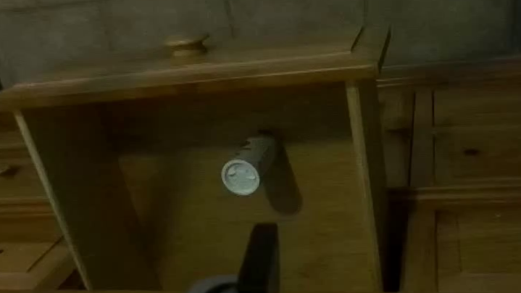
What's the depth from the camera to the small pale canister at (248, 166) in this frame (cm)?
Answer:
Close to 53.4 cm.
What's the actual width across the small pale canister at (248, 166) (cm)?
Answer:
3.7 cm, roughly.
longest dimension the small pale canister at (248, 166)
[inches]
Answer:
Around 2.9 in, longest side.
